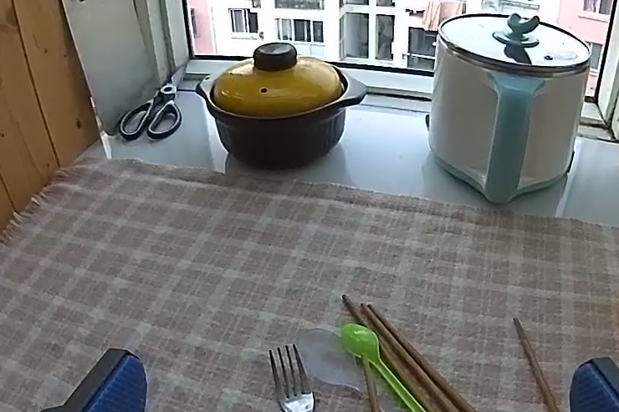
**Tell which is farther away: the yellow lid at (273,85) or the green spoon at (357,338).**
In this photo, of the yellow lid at (273,85) and the green spoon at (357,338), the more distant one is the yellow lid.

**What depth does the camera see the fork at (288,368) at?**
The fork at (288,368) appears at a camera distance of 36.9 cm.

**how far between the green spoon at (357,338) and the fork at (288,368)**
Straight-line distance, the green spoon at (357,338) to the fork at (288,368): 5.7 cm.

